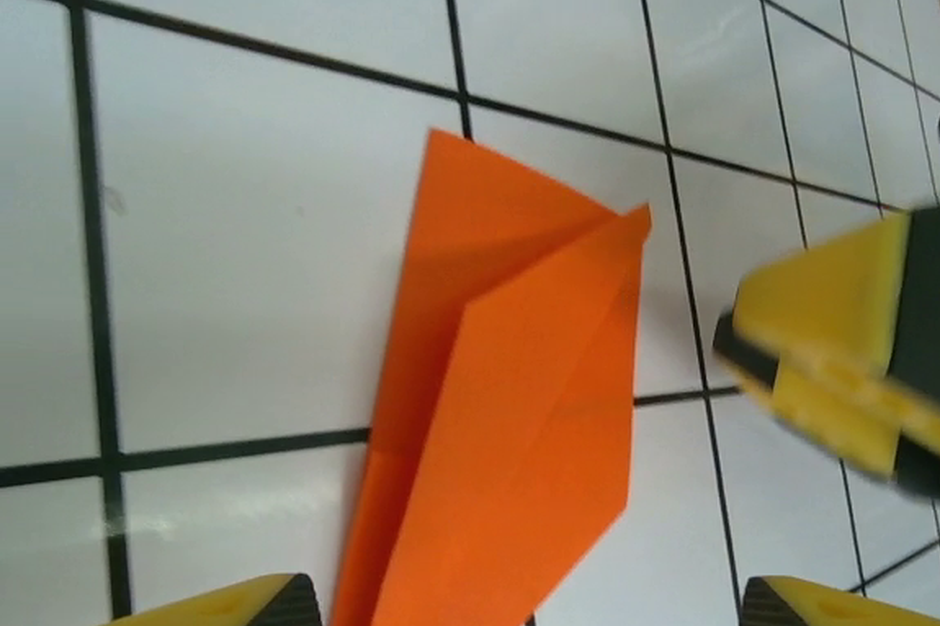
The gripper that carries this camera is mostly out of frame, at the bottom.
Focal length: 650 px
Q1. Estimate the straight-line distance from the gripper tips to the orange dart near (507, 448). Use meters. A rough figure will do. Answer in JSON.
A1. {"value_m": 0.09}

